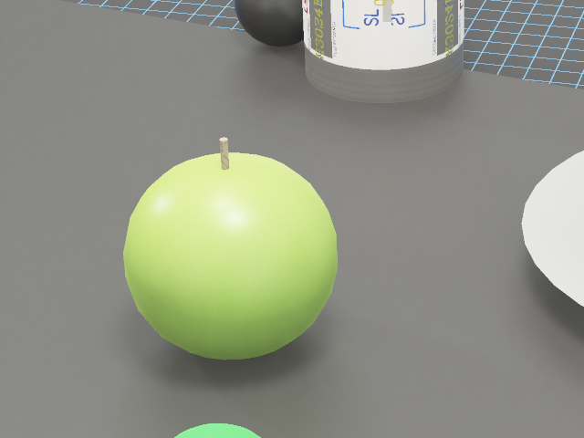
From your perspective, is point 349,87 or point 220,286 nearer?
point 220,286

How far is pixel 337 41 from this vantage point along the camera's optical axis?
78.0 centimetres

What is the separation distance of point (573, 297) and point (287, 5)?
245mm

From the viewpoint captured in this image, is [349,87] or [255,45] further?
[255,45]

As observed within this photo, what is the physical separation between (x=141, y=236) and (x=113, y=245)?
0.09 meters

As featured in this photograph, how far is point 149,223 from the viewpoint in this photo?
599 millimetres

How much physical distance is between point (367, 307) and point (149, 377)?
0.264 ft

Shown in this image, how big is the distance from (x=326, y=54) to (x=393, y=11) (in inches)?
1.45

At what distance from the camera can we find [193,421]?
59.5cm

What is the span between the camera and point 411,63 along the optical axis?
0.78 meters

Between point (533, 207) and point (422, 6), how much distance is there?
13.0 centimetres

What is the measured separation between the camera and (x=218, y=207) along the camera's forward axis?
591 millimetres

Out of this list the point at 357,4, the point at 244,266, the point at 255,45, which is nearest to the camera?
the point at 244,266

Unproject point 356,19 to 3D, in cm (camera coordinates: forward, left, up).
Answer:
(77.1, -2.6, 8.0)

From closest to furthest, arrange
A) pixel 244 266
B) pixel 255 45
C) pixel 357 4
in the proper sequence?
1. pixel 244 266
2. pixel 357 4
3. pixel 255 45

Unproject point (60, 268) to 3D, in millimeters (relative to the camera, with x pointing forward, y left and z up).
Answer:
(680, 82, -18)

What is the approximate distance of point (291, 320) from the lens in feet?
1.97

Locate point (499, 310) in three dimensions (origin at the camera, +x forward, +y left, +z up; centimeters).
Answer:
(64.4, -6.9, -3.1)

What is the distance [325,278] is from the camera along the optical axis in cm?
60.6

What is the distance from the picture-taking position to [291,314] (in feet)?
1.96

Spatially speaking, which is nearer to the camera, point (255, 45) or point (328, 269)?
point (328, 269)

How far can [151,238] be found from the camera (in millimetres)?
596

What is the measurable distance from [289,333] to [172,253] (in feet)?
0.15
